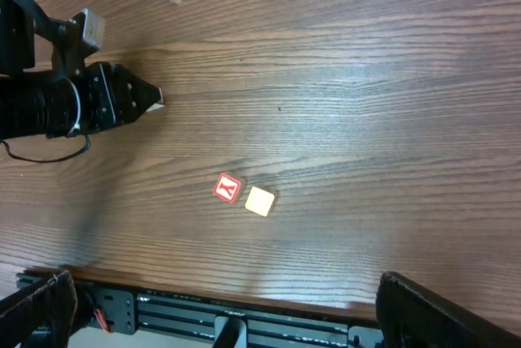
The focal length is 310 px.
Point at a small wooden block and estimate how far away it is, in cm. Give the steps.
Pixel: (260, 202)
Endpoints: (255, 213), (264, 190)
Size in the image = sqrt((264 - 255)^2 + (213 - 190)^2) = 25 px
Physical size: about 3.1 cm
Depth = focal length * physical size / size in the image = 310 * 3.1 / 25 = 38.4 cm
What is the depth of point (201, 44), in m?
0.433
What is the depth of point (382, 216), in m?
0.376
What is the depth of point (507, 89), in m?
0.328
